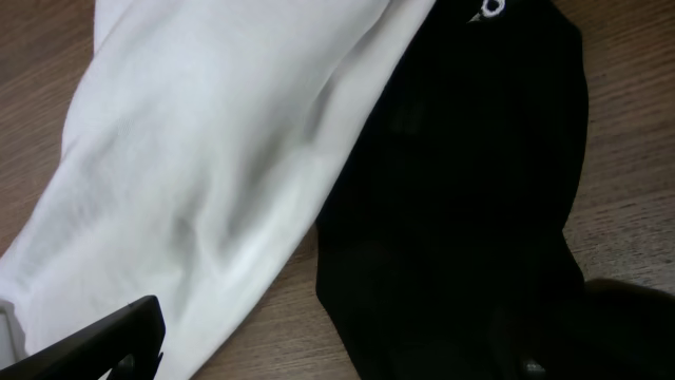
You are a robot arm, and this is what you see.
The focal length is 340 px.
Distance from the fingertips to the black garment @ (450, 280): 0.100 metres.
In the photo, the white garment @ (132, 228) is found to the left of the gripper.
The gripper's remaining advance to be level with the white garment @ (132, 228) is 0.095 metres.
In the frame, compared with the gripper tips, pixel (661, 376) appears lower.
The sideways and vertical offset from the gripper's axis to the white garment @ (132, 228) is 0.116 metres to the left and 0.030 metres down.
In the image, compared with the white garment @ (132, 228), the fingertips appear lower.
